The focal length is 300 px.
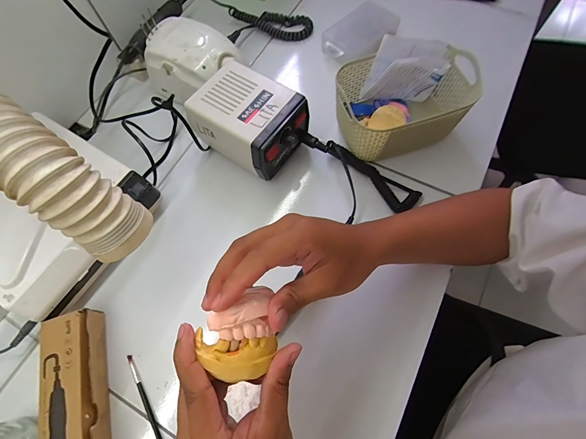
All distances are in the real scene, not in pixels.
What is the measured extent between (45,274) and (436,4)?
739 millimetres

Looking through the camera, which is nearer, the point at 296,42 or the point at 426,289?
the point at 426,289

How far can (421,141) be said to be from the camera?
412 millimetres

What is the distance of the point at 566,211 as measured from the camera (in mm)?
285

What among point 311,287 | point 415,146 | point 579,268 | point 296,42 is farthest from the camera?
point 296,42

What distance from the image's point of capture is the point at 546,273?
0.954ft

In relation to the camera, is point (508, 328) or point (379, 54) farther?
point (508, 328)

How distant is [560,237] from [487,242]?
57 mm

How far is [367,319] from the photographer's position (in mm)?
384

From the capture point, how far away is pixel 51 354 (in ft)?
1.04

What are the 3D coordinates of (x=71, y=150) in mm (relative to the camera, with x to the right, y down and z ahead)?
(-182, -57, 251)

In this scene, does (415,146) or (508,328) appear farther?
(508,328)

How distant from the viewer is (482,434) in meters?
0.32

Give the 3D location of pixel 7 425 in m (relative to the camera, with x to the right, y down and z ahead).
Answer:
(-0.275, 0.198, 0.293)

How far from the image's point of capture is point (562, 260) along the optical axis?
27.3cm

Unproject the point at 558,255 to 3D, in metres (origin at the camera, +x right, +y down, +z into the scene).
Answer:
(0.242, 0.033, 0.277)

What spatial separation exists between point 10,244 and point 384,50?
48.7cm

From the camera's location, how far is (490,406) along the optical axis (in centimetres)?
32.9

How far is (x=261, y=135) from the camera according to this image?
13.94 inches

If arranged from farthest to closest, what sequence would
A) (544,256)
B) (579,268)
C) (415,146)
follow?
(415,146) → (544,256) → (579,268)

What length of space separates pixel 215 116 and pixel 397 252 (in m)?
0.26

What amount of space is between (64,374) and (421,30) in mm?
898

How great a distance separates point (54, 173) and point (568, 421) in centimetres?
43.8
